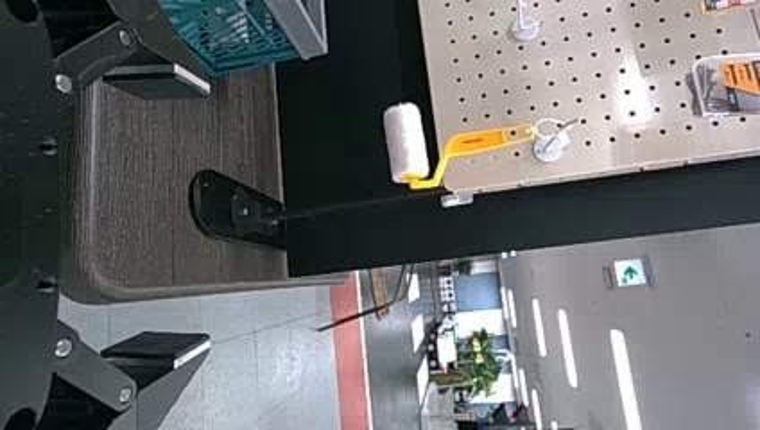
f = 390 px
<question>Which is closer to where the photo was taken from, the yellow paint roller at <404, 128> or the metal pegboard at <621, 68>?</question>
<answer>yellow paint roller</answer>
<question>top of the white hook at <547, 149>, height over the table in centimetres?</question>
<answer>43</answer>
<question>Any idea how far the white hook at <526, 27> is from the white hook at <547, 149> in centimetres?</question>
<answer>17</answer>
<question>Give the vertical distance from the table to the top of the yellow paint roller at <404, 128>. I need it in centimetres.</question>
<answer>34</answer>
